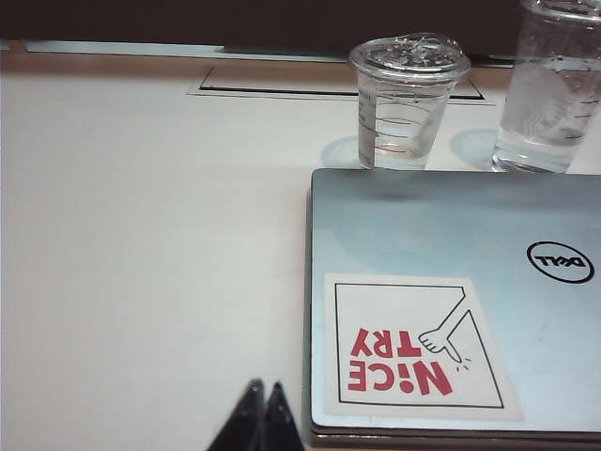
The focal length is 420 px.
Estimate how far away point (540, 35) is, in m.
0.323
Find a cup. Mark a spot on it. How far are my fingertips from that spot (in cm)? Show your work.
Where the fingertips would meet: pixel (266, 397), depth ≈ 9.5 cm
Cup: pixel (408, 74), depth ≈ 30.8 cm
Forward = object depth - fingertip depth = 30.8 - 9.5 = 21.3 cm
Right of the fingertips ≈ 8.1 cm
Down from the fingertips ≈ -14.7 cm
Total distance = √(forward² + right² + down²) = √(21.3² + 8.1² + (-14.7)²) = 27.1 cm
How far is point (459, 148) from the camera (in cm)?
44.4
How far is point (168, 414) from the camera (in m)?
0.210
